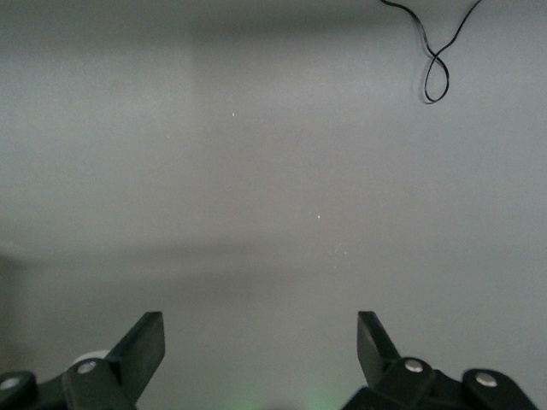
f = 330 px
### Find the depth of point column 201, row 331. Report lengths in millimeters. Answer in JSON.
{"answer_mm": 653}

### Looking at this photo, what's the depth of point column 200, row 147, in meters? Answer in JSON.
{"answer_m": 0.580}

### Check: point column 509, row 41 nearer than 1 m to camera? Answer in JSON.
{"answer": true}

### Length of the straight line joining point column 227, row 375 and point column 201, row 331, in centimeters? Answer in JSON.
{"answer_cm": 11.0}

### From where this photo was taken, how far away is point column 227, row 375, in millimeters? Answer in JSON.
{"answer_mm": 672}

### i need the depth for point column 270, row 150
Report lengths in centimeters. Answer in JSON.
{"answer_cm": 57.9}

